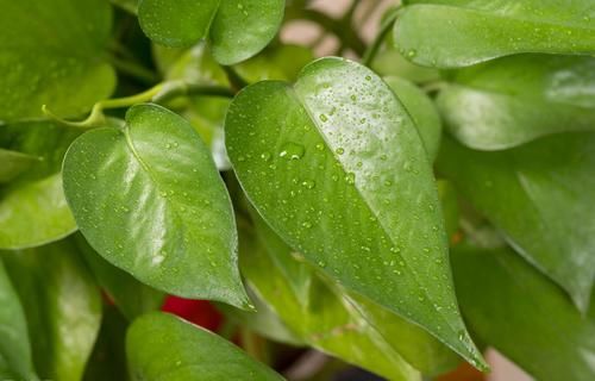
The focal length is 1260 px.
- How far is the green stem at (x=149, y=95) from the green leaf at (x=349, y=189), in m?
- 0.094m.
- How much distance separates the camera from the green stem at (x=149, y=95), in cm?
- 40.5cm.
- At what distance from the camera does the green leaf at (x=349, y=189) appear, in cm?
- 34.2cm.
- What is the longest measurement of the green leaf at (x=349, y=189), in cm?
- 9.5cm.
